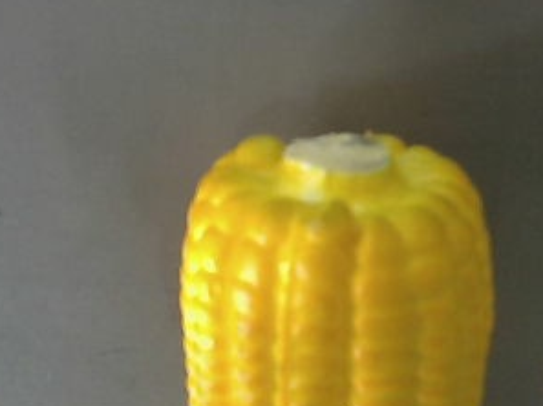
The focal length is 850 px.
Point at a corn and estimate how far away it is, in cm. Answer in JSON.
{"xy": [339, 247], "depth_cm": 11.6}
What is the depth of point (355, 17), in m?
0.147
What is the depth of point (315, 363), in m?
0.119
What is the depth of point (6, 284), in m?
0.166
